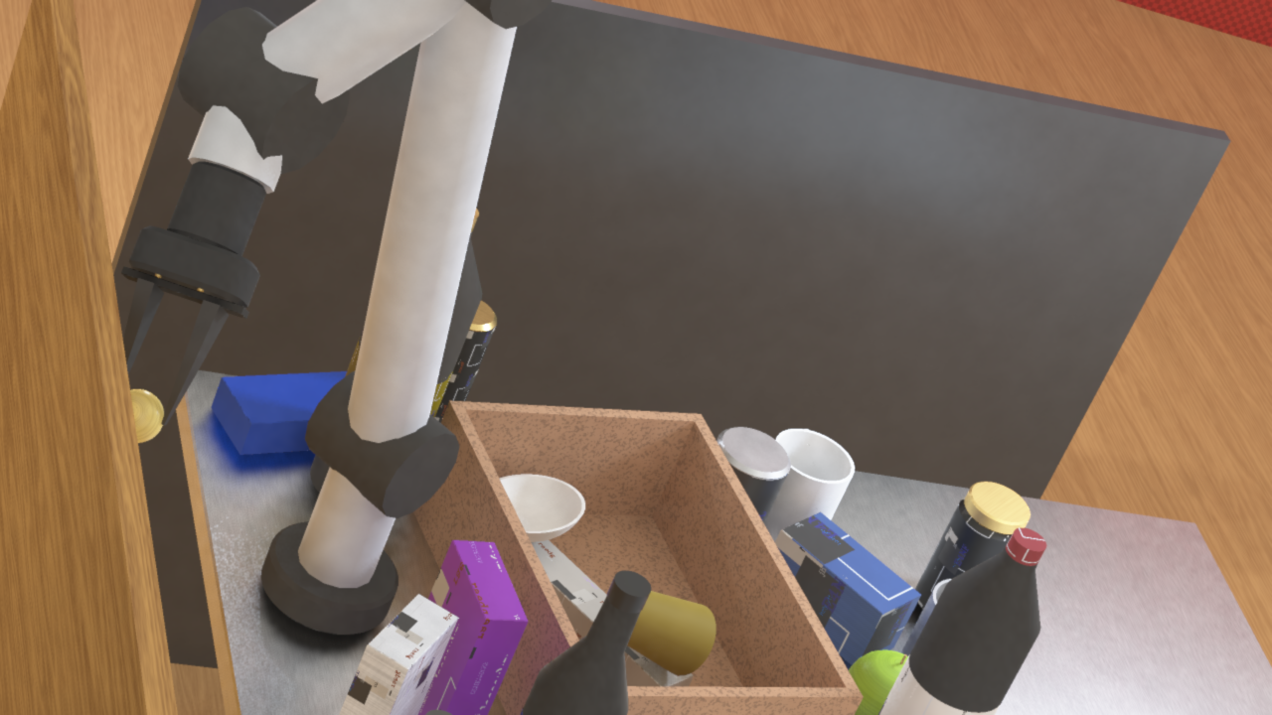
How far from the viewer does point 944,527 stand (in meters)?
3.242

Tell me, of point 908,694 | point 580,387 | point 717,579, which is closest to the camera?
point 908,694

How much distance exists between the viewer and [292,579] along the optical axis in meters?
2.760

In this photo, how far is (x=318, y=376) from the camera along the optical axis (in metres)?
3.009

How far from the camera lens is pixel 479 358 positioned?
302.0 centimetres

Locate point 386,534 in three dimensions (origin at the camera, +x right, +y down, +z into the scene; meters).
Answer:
(-0.213, 0.151, 2.762)

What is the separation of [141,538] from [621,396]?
140.5 cm

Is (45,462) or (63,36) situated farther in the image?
(63,36)

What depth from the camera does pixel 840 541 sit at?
303.3cm

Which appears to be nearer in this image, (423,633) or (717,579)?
(423,633)

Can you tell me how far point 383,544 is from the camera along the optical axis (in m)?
2.769

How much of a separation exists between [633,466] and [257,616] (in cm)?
43.0

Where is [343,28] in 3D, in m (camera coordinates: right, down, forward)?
(-0.215, -0.242, 2.386)

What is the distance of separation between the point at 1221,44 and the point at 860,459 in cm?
262.3

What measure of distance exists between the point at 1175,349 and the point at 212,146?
9.385 feet

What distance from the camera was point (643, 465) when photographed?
3.027m

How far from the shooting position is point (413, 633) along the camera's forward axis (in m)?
2.538
